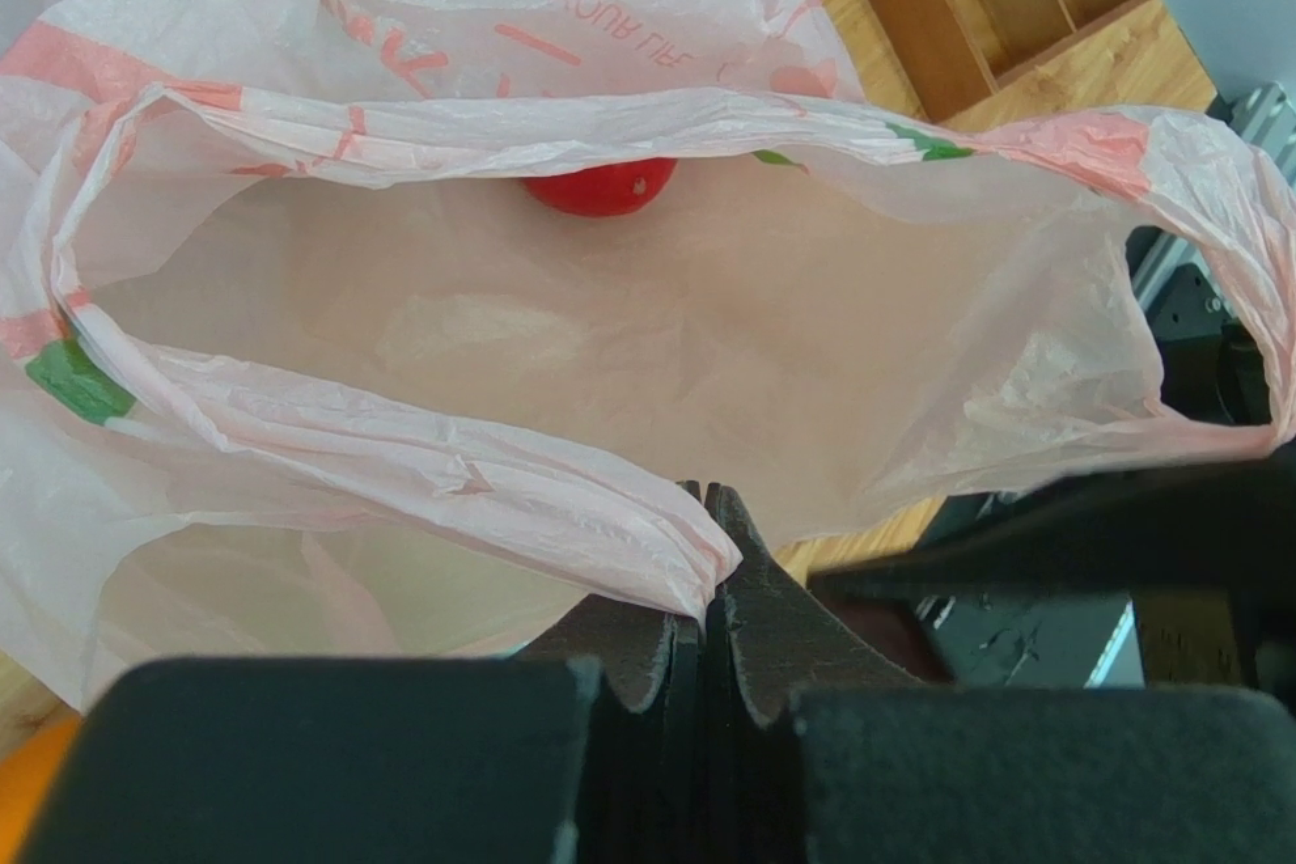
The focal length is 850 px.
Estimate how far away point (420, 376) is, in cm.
33.7
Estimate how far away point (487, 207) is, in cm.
35.4
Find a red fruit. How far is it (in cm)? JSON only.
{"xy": [600, 191], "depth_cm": 35.8}
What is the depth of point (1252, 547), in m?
0.14
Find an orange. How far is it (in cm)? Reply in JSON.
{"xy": [12, 796], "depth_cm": 23.7}
